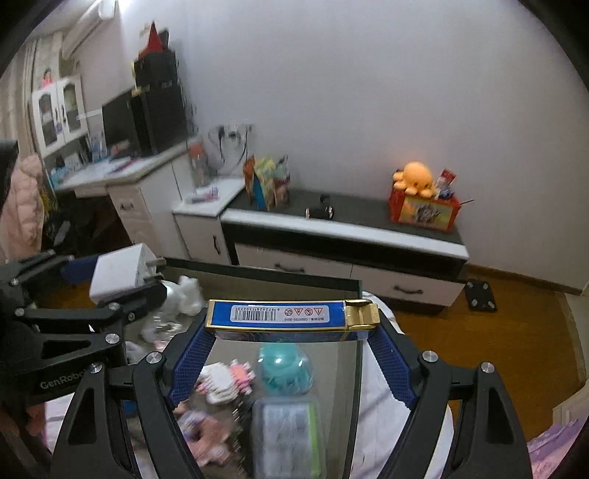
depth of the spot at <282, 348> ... 8in
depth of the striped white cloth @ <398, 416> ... 7in
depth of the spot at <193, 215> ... 42in
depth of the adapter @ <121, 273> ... 5in
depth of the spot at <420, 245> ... 33in
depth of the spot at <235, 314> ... 4in
